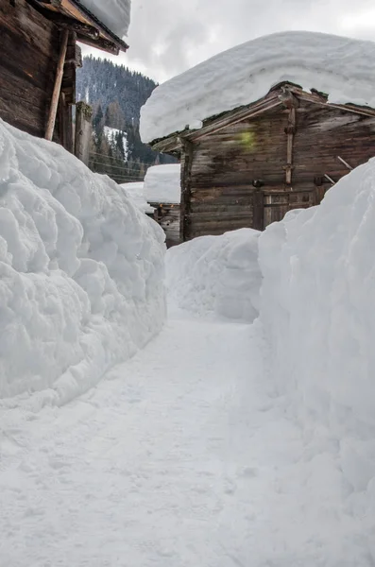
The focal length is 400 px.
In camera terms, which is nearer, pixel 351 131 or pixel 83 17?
pixel 83 17

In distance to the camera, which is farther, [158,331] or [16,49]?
[16,49]

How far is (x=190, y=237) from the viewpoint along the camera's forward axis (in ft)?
39.3

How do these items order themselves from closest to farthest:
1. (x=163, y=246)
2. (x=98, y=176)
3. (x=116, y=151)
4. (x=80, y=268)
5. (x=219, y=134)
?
1. (x=80, y=268)
2. (x=98, y=176)
3. (x=163, y=246)
4. (x=219, y=134)
5. (x=116, y=151)

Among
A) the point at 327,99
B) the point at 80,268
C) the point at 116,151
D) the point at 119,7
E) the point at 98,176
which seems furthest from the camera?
the point at 116,151

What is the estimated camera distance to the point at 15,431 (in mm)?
2404

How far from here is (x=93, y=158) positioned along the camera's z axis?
5003 centimetres

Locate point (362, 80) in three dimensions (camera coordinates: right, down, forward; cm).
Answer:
(397, -461, 904)

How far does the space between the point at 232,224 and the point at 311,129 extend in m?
3.25

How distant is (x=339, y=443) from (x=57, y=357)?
2.08 m

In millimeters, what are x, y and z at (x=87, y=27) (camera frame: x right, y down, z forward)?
(-2021, -5158, 8023)

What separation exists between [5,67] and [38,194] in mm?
5110

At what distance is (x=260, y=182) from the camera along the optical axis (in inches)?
434

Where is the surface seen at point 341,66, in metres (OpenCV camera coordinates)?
(3.55, -5.00, 9.17)

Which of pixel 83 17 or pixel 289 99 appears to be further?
pixel 289 99

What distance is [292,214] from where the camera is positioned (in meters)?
4.75

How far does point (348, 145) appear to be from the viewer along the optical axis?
33.7ft

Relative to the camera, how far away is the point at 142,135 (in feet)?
37.6

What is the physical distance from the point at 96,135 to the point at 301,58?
55863mm

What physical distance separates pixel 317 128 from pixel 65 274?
9262 mm

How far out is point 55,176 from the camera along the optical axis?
3994mm

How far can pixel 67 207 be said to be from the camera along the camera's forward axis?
4.13 meters

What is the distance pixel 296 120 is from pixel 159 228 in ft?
21.6
